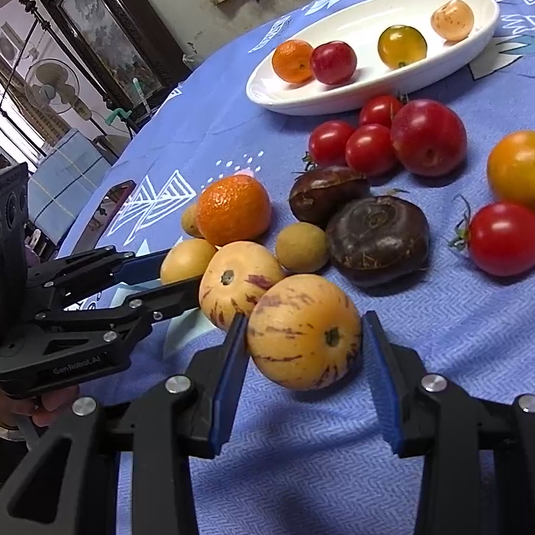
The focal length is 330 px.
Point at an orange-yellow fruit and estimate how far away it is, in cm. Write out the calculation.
Location: (235, 209)
Edges: (195, 216), (270, 202)
Apparent size = √((270 − 195)² + (216 − 202)²) = 76 px
Real size ≈ 4.5 cm
Distance from the camera = focal length × real size ÷ apparent size = 330 × 4.5 ÷ 76 = 19.5 cm
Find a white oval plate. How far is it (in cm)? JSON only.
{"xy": [360, 24], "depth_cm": 33.2}
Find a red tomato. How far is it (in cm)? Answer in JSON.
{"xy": [370, 153], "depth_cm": 17.1}
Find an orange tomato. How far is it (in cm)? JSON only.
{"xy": [528, 170], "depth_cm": 10.4}
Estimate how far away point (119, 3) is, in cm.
110.6
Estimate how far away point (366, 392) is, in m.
0.11
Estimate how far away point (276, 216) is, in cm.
20.7
